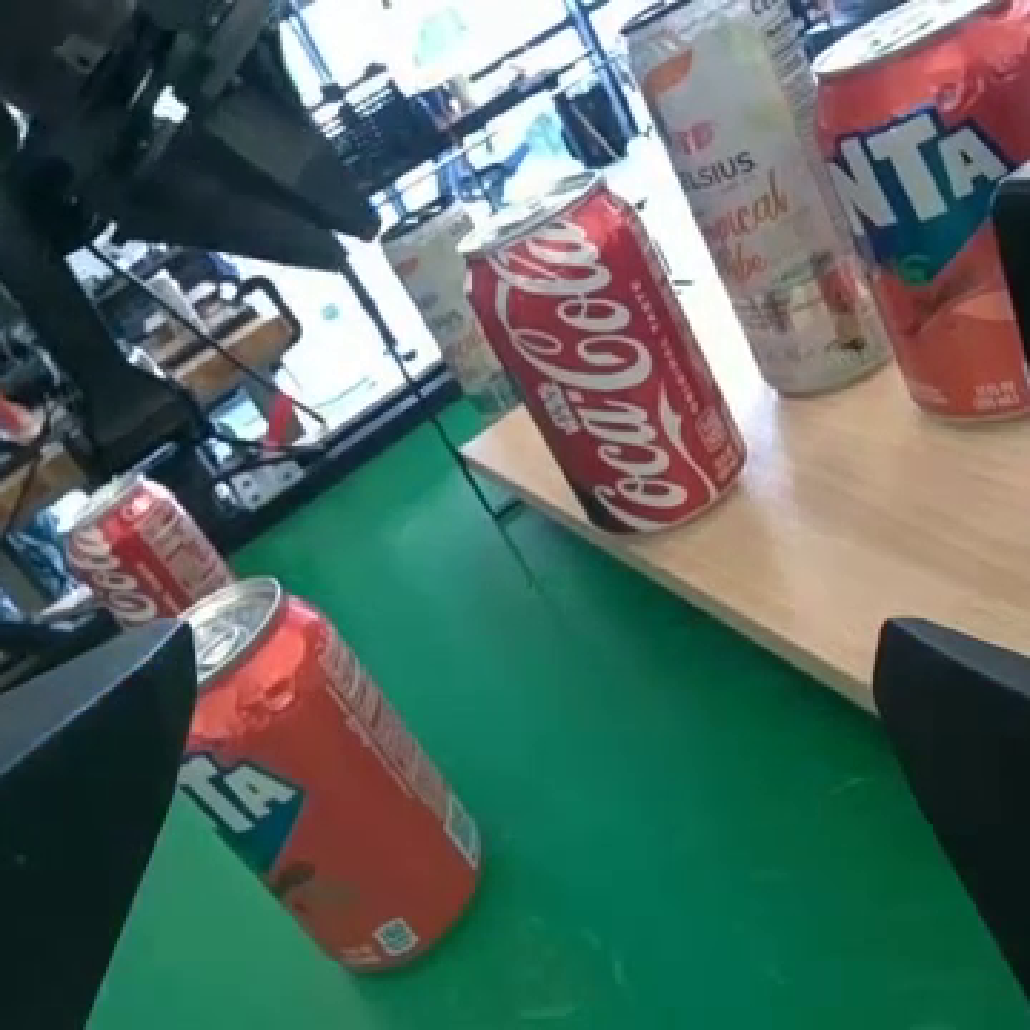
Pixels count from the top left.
How much does the red Coca-Cola can near [573, 296] measure along its longest side? Reply in plain English.
=> The real-world length of the red Coca-Cola can near [573, 296] comes to approximately 12.2 cm.
Does the red Coca-Cola can near [573, 296] measure wider than 4 cm across? Return a boolean.
=> True
Between the red Coca-Cola can near [573, 296] and the white can near [699, 52], how far is it? Reply in plain English.
=> The distance from the white can near [699, 52] to the red Coca-Cola can near [573, 296] is 9.3 cm.
